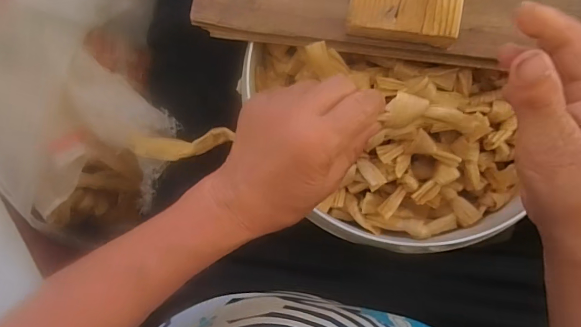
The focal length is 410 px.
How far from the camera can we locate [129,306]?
0.874 feet

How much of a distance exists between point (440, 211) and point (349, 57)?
0.560ft

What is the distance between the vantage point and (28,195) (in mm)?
447

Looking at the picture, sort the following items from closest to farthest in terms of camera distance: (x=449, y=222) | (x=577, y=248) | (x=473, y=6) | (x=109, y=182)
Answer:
(x=577, y=248) < (x=473, y=6) < (x=449, y=222) < (x=109, y=182)

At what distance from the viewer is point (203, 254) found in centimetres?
27.3

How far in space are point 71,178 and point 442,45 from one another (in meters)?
0.415

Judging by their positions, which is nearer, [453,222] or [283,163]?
[283,163]

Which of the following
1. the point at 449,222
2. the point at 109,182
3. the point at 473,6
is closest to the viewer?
the point at 473,6

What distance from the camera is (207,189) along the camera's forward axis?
275 mm

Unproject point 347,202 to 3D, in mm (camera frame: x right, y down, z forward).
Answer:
(54, 38, 404)

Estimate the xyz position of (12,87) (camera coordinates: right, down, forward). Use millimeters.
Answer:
(-297, -81, 422)

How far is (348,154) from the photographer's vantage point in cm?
27.3

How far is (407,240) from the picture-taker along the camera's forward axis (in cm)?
39.0

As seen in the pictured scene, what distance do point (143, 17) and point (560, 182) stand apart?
17.91 inches

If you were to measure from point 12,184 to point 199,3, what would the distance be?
11.75 inches

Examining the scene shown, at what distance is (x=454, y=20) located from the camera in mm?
342

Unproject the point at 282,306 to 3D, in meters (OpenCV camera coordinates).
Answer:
(-0.007, 0.108, 0.311)

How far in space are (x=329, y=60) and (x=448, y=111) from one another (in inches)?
4.73

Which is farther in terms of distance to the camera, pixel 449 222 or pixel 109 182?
pixel 109 182

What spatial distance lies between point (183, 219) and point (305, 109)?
0.106m

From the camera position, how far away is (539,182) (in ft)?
0.792

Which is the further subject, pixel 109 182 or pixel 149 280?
pixel 109 182

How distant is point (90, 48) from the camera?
48.3cm
